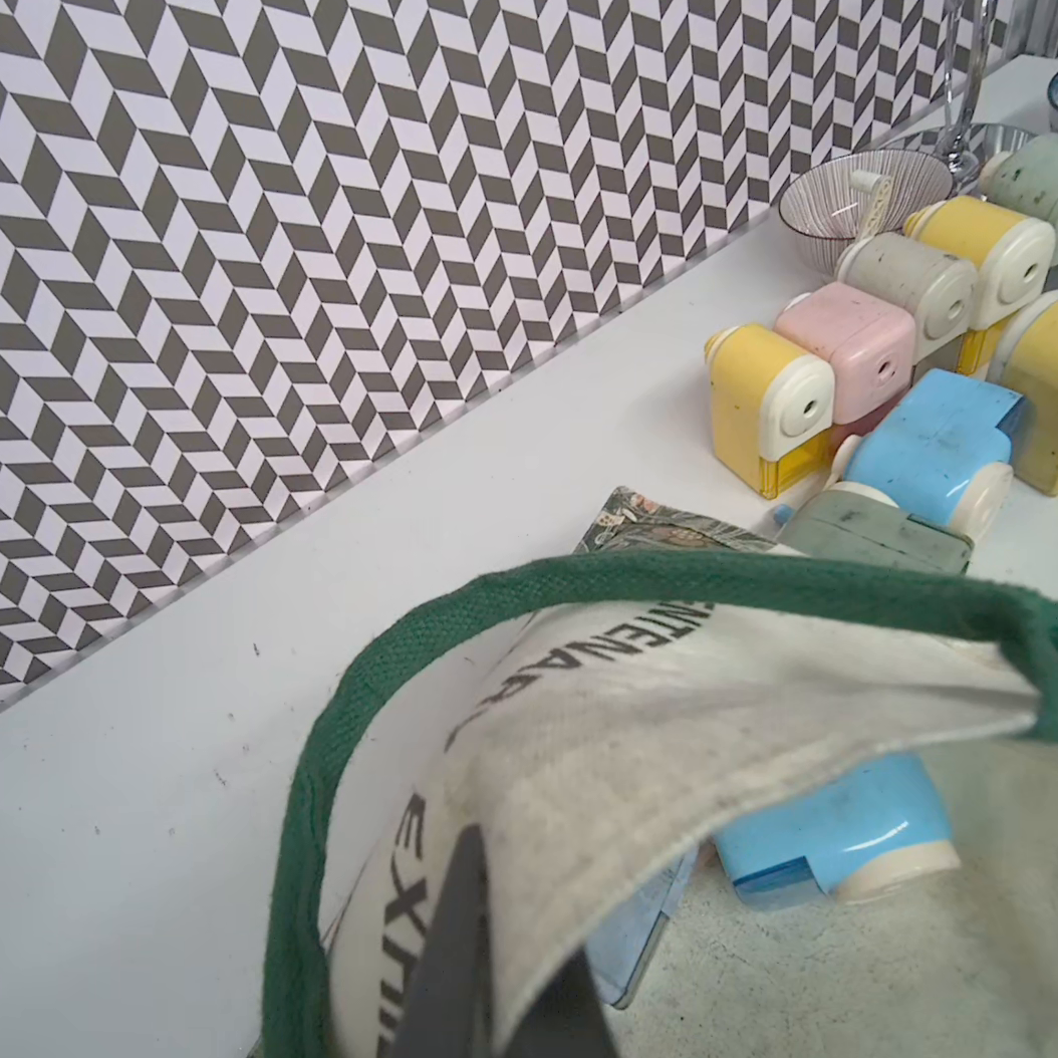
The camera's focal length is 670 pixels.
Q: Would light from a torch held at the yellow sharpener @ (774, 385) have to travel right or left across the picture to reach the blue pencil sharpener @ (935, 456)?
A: right
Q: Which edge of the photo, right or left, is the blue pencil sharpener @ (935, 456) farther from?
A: left
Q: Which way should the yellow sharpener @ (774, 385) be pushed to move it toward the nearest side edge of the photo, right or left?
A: right
